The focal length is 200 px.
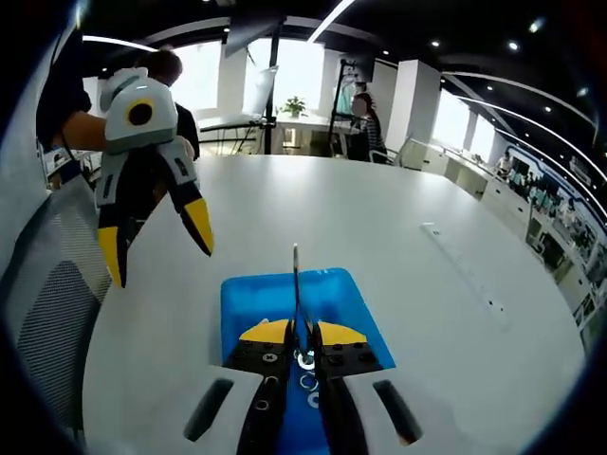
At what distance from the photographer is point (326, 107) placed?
3.407 metres

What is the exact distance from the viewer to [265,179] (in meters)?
0.490

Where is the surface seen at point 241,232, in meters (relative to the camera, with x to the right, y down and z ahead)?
(-0.102, 0.001, 0.308)

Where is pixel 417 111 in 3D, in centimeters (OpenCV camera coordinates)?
(229.2, -246.1, 307.0)

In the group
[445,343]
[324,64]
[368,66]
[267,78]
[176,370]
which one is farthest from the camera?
[324,64]

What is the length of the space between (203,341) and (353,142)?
251.5cm

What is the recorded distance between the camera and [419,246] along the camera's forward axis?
331 millimetres

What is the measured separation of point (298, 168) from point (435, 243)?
434 mm

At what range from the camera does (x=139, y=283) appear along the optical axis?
191 mm

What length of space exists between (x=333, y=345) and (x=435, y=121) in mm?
5103

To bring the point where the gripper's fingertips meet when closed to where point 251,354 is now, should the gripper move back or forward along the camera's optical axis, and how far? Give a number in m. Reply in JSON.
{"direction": "back", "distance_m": 0.057}

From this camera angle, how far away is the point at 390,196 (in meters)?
0.500

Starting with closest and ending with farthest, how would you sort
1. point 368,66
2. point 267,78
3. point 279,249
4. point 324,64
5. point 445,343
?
1. point 445,343
2. point 279,249
3. point 267,78
4. point 368,66
5. point 324,64

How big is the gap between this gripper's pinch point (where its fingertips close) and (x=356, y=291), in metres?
0.065

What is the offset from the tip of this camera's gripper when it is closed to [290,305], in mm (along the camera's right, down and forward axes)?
(-19, 15, 73)

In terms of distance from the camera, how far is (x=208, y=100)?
117.75 inches

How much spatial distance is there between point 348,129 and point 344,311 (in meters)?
2.188

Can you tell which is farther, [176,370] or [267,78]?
[267,78]

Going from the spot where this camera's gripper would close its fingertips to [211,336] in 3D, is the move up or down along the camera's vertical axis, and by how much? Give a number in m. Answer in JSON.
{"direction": "down", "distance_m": 0.043}

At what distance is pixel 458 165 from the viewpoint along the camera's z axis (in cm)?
230.0

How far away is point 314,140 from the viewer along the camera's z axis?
2713mm

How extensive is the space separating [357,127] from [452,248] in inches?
82.26

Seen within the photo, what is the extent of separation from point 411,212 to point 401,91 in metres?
4.311

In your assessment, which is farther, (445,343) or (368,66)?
(368,66)

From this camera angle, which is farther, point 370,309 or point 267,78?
point 267,78

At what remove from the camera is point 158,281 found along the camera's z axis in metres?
0.204

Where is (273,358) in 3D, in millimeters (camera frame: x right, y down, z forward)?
(-13, 50, 67)
